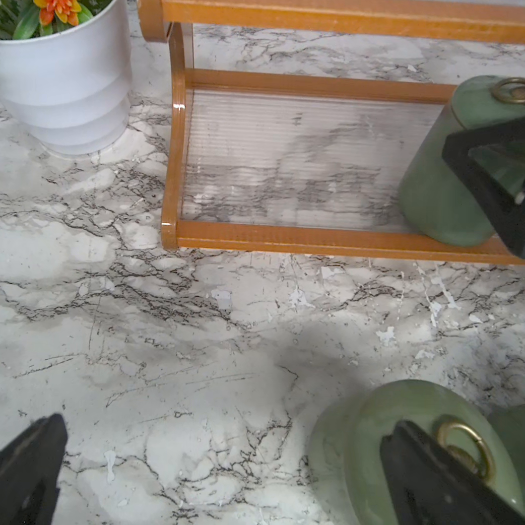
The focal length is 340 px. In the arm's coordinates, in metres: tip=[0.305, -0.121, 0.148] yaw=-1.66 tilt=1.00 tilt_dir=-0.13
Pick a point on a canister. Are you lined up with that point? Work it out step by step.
Canister: at (439, 178)
Spot straight below the gripper: (206, 444)
Offset right in the image ≈ 0.153 m
Offset up in the image ≈ 0.147 m
Image right, in the arm's axes = (cos(yaw), sin(yaw)) = (cos(-1.66), sin(-1.66)) = (-0.089, -0.996)
Image up, in the arm's axes = (-sin(yaw), cos(yaw)) = (0.996, -0.089)
Move = offset right * image right + offset up * image up = 0.153 * (-0.089, -0.996) + 0.147 * (0.996, -0.089) = (0.133, -0.165) m
Goal = tip + move = (0.305, -0.121) + (0.133, -0.165) = (0.438, -0.286) m
Length of the move = sqrt(0.133^2 + (-0.165)^2) = 0.212 m
Lined up (within 0.02 m)? 0.212 >= 0.02, so no
